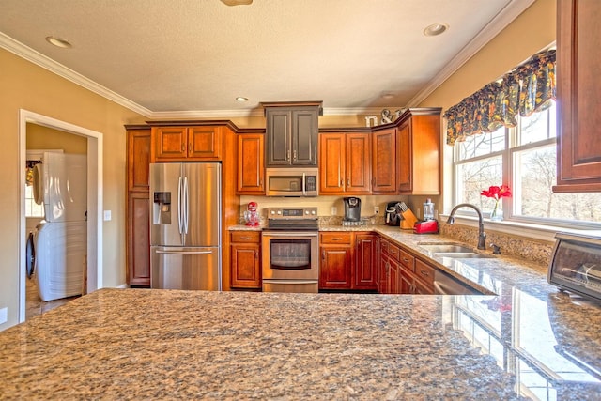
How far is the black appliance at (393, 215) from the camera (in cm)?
362.3
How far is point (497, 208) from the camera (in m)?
2.064
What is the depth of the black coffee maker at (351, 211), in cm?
379.5
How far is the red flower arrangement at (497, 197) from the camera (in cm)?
192.3
